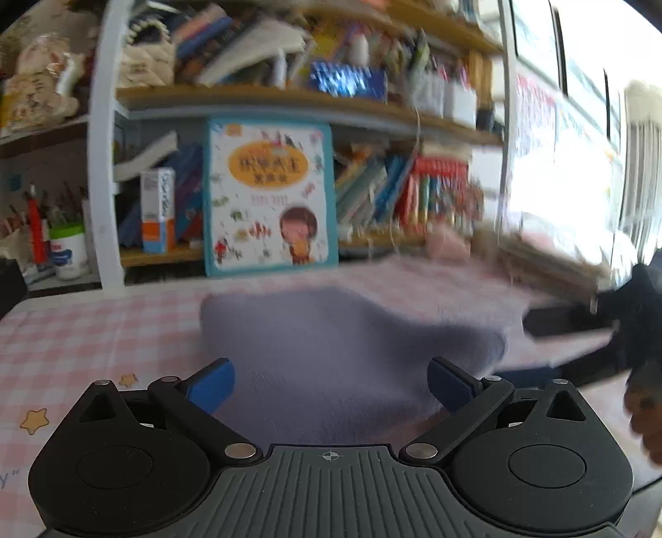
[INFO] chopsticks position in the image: not in frame
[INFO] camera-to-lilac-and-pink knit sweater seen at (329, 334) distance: not in view
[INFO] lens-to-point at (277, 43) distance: 38.6 cm
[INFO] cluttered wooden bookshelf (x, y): (290, 99)
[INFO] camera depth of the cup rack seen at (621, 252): not in the image
